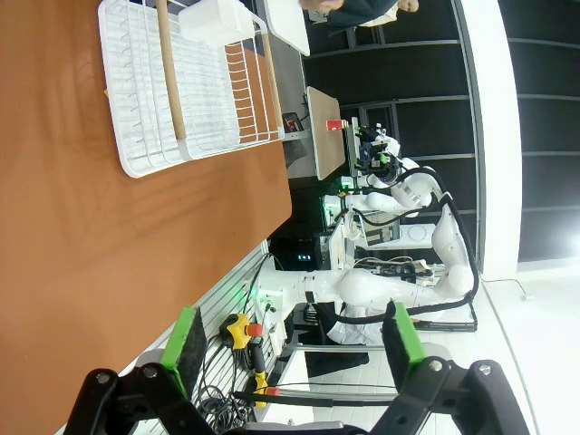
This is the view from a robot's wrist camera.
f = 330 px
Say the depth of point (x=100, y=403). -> 0.09 meters
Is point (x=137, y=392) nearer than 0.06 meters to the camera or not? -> nope
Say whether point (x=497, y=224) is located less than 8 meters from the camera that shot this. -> yep
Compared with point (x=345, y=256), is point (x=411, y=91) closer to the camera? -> nope
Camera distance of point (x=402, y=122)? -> 4.54 meters
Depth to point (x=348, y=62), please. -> 4.51 meters
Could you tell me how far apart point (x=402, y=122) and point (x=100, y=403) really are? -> 5.03 meters
